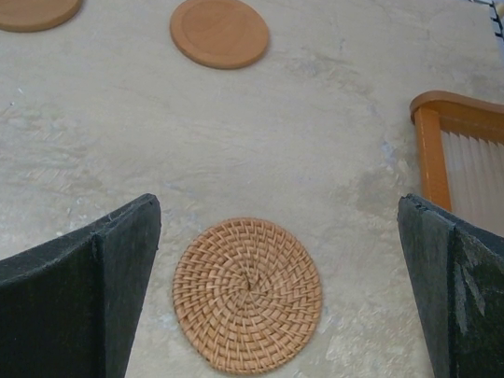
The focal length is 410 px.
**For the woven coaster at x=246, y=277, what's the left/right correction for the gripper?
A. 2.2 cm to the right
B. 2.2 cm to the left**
B.

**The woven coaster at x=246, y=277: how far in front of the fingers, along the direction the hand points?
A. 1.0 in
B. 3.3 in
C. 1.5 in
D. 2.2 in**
A.

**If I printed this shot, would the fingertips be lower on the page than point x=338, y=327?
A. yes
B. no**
B.

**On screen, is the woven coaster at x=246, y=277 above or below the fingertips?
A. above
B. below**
B.

